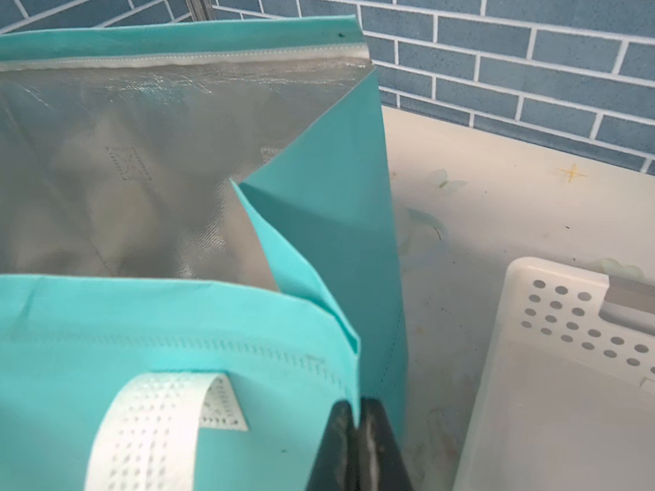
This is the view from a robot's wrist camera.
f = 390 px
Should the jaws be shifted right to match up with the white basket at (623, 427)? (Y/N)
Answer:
Y
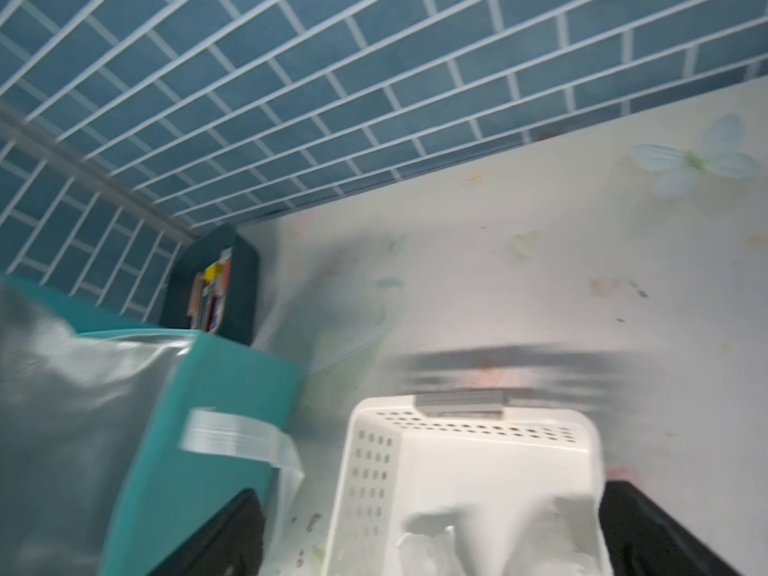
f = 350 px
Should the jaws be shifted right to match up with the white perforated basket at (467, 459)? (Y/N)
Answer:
Y
